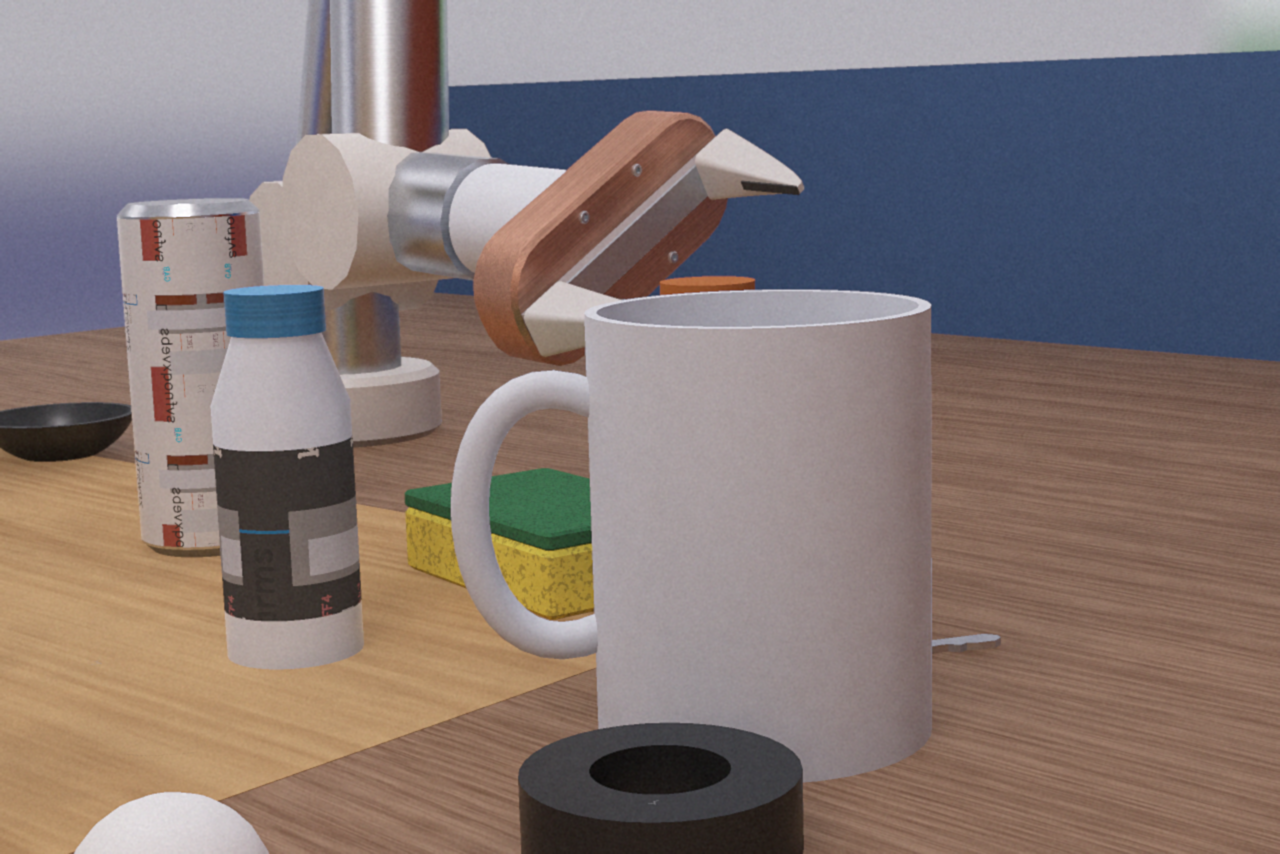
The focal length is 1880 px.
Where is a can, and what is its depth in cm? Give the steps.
Location: (181, 354)
Edge pixels: (187, 199), (211, 556)
Size in pixels = √((211 − 187)² + (556 − 199)²) = 358 px
Actual size ≈ 13.4 cm
Distance = focal length × actual size ÷ size in pixels = 1880 × 13.4 ÷ 358 = 70.4 cm
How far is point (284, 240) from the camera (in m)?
0.936
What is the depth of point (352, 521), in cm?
57.9
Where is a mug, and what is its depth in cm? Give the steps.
Location: (742, 518)
Edge pixels: (453, 536), (931, 536)
Size in pixels = 931 − 453 = 478 px
Actual size ≈ 12.3 cm
Distance = focal length × actual size ÷ size in pixels = 1880 × 12.3 ÷ 478 = 48.4 cm
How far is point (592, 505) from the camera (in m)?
0.490
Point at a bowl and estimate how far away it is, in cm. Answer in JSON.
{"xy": [62, 436], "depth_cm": 91.0}
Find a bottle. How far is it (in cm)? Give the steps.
Location: (285, 485)
Edge pixels: (273, 285), (296, 667)
Size in pixels = √((296 − 273)² + (667 − 285)²) = 383 px
Actual size ≈ 11.6 cm
Distance = focal length × actual size ÷ size in pixels = 1880 × 11.6 ÷ 383 = 56.9 cm
